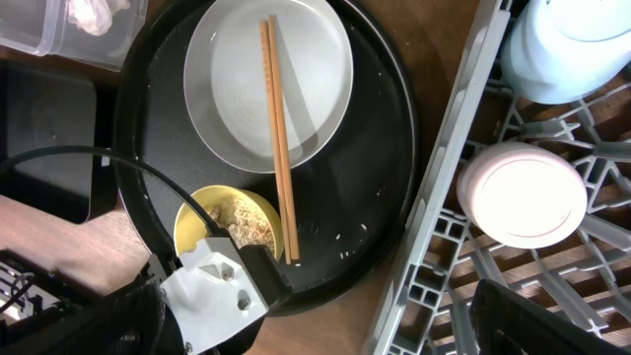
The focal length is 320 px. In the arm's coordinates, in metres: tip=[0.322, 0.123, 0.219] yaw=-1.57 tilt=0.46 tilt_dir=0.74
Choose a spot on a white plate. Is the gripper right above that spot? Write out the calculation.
White plate: at (224, 77)
Going straight down, the gripper lands at: (388, 194)
Gap right in the picture ≈ -0.178 m
Gap up in the picture ≈ 0.120 m
Picture right, in the arm's axes = (cos(yaw), sin(yaw)) = (cos(-1.57), sin(-1.57)) = (0.001, -1.000)
Picture up, in the arm's axes = (-sin(yaw), cos(yaw)) = (1.000, 0.001)
Move = gap right · picture right + gap up · picture up = -0.178 · (0.001, -1.000) + 0.120 · (1.000, 0.001) = (0.120, 0.178) m
New position = tip + move = (0.322, 0.123) + (0.120, 0.178) = (0.442, 0.301) m
Length of the move = √(0.120² + 0.178²) = 0.215 m
Lined up (within 0.02 m)? 0.215 ≥ 0.02, so no
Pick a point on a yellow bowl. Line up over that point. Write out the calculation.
Yellow bowl: at (213, 195)
Going straight down, the gripper lands at: (388, 194)
Gap right in the picture ≈ -0.178 m
Gap up in the picture ≈ -0.008 m
Picture right, in the arm's axes = (cos(yaw), sin(yaw)) = (cos(-1.57), sin(-1.57)) = (0.001, -1.000)
Picture up, in the arm's axes = (-sin(yaw), cos(yaw)) = (1.000, 0.001)
Move = gap right · picture right + gap up · picture up = -0.178 · (0.001, -1.000) + (-0.008) · (1.000, 0.001) = (-0.008, 0.178) m
New position = tip + move = (0.322, 0.123) + (-0.008, 0.178) = (0.314, 0.301) m
Length of the move = √((-0.008)² + 0.178²) = 0.178 m
Lined up to begin with (within 0.02 m)? 0.178 ≥ 0.02, so no
